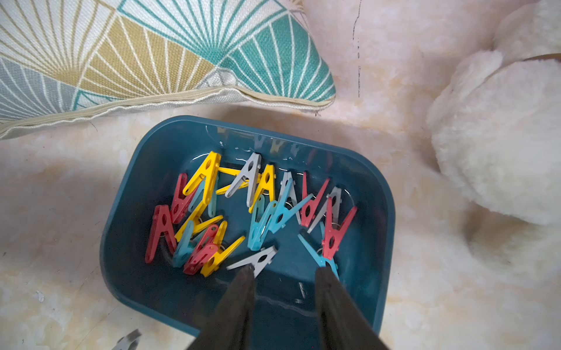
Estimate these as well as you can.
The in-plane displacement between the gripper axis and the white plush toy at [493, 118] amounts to 14.6 cm right and 5.8 cm up.
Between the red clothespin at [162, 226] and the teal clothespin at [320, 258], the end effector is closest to the teal clothespin.
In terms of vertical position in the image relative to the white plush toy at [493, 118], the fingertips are further down.
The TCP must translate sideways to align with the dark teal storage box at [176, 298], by 9.8 cm left.
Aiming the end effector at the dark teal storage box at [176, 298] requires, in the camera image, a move down.
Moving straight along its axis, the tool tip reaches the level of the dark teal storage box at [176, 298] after 4.9 cm.
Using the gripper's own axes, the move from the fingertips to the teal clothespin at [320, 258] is 3.9 cm right, 8.0 cm down and 8.5 cm forward.
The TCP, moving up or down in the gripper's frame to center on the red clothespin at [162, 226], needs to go 6.1 cm down.
